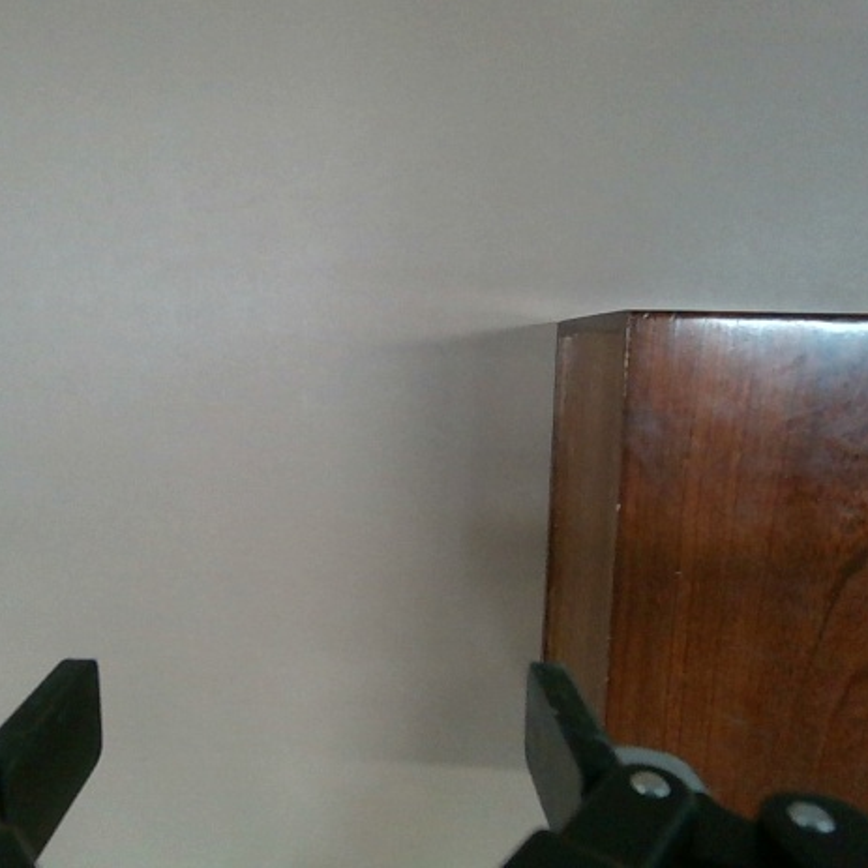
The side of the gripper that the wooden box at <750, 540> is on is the right.
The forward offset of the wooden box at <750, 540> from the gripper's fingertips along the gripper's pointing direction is 9.9 in.
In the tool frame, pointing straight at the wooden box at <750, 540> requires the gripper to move down.
